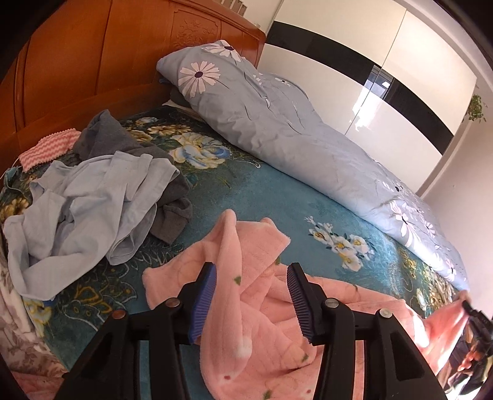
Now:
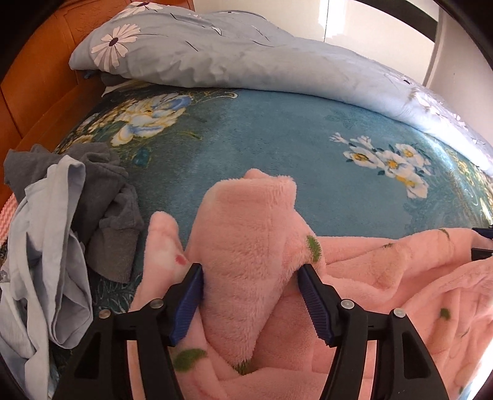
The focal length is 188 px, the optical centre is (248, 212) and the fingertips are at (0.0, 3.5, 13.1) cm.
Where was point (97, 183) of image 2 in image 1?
[177, 185]
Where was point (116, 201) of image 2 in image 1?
[180, 200]
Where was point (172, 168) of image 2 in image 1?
[210, 198]
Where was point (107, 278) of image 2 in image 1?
[158, 237]
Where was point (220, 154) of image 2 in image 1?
[239, 203]
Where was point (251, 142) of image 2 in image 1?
[258, 204]
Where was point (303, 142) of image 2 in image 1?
[287, 215]
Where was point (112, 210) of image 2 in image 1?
[176, 204]
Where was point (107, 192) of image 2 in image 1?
[179, 193]
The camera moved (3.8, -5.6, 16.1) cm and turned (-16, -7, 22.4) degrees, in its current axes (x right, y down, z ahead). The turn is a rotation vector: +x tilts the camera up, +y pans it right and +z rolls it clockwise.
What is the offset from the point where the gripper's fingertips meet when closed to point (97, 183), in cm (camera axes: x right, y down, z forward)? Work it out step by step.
Match in image 1: (177, 185)
Lens distortion: too large to triangulate
Depth by eye: about 13.9 cm
Right of the camera: about -14.8 cm
Down from the camera: about -2.9 cm
From the fingertips = (right, down, depth) - fingertips = (-14.8, -2.9, 13.9) - (0.0, 3.5, 13.1) = (-14.8, -6.4, 0.8) cm
Would closing now pinch that exact spot? no
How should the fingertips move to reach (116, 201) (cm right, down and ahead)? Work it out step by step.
Match in image 1: (180, 200)
Lens distortion: too large to triangulate
Depth by eye: about 15.7 cm
Right of the camera: about -13.6 cm
Down from the camera: about -1.2 cm
From the fingertips = (right, down, depth) - fingertips = (-13.6, -1.2, 15.7) - (0.0, 3.5, 13.1) = (-13.6, -4.7, 2.6) cm
Would closing now pinch that exact spot? no
